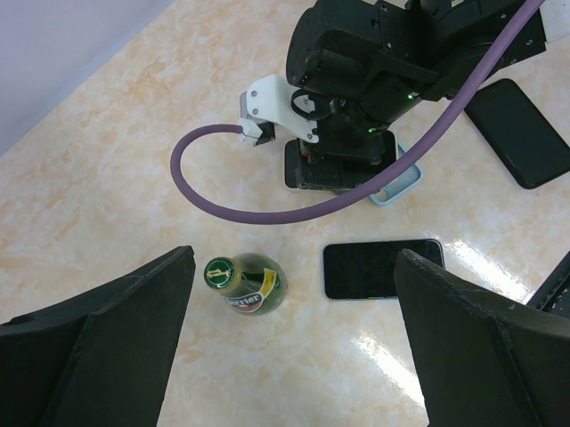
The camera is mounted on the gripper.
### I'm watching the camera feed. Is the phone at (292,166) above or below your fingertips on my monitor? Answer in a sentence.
The phone at (292,166) appears above the fingertips in the image.

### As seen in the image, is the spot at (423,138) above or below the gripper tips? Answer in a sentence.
The spot at (423,138) appears above the gripper tips in the image.

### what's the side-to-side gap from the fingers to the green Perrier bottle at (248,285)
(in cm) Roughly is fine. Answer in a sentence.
Measured sideways from the fingers, the position of the green Perrier bottle at (248,285) is 4 cm left.

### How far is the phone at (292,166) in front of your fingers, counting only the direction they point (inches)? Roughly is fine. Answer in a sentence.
Measured along the approach axis, the fingertips are short of the phone at (292,166) by 8 in.

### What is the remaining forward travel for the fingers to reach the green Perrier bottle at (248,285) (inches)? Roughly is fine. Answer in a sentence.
The along-axis distance from the fingertips to the green Perrier bottle at (248,285) works out to 3 in.

